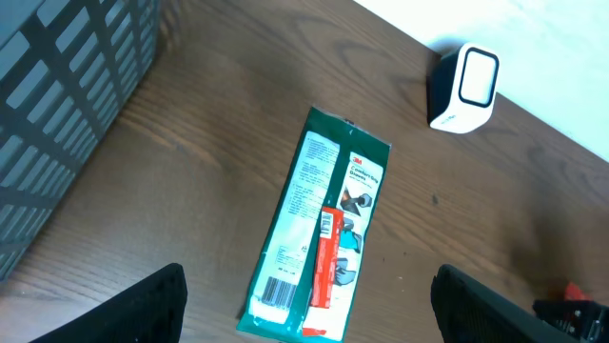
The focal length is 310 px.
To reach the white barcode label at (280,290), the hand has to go left.
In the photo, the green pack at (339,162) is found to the right of the gripper.
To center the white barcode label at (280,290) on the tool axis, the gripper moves 3.2 cm left and 21.5 cm down.
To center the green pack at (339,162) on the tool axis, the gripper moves 4.4 cm right and 10.6 cm down.
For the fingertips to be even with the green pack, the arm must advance 32.3 cm.
